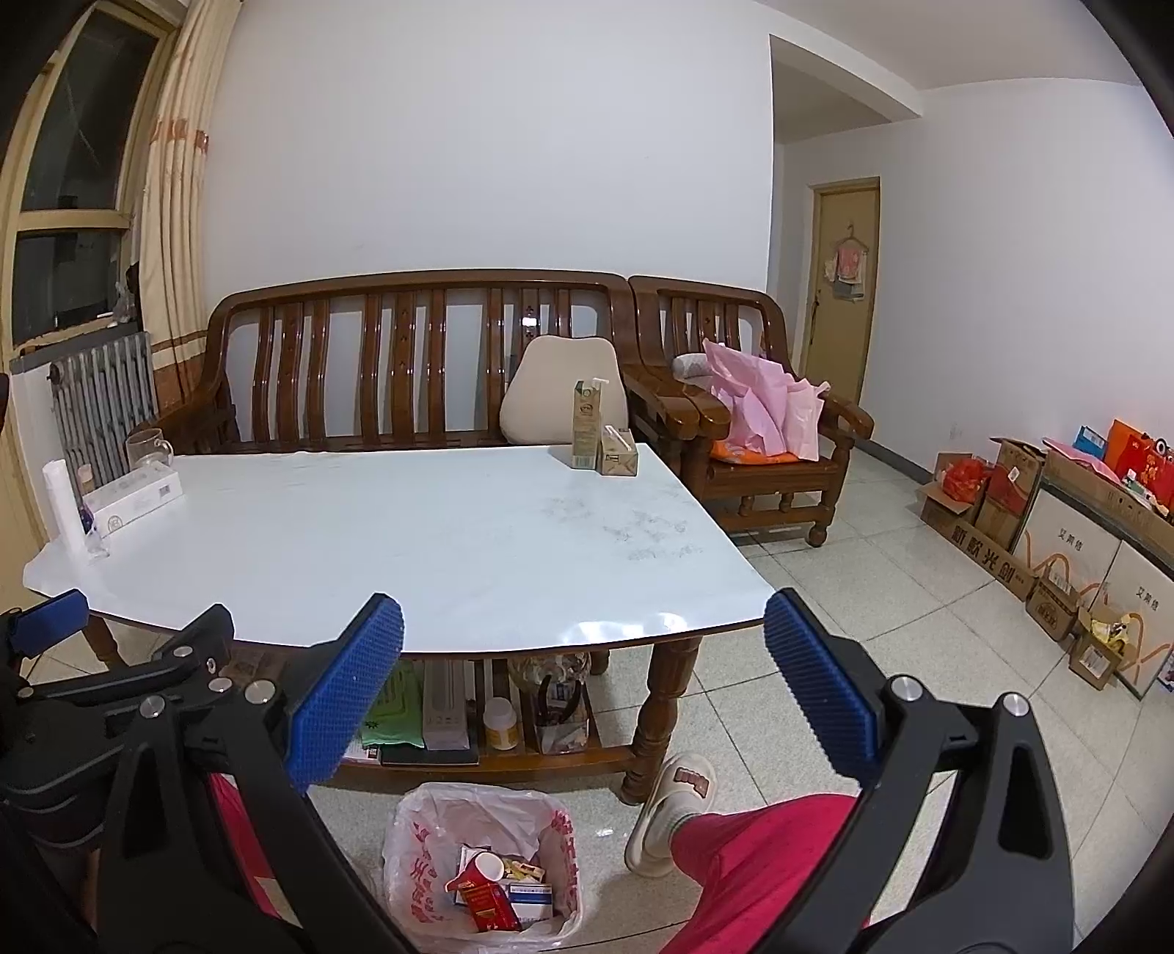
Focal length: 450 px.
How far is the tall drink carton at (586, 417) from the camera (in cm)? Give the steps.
True size ≈ 13.7 cm
Edges: (583, 468), (589, 382)
Size in the image = √((589 − 583)² + (468 − 382)²) = 86 px
Distance from the camera = focal length × true size ÷ size in the image = 450 × 13.7 ÷ 86 = 71.7 cm
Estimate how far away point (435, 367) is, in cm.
150.5
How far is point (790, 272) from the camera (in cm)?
320.3
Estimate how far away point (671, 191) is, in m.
1.546
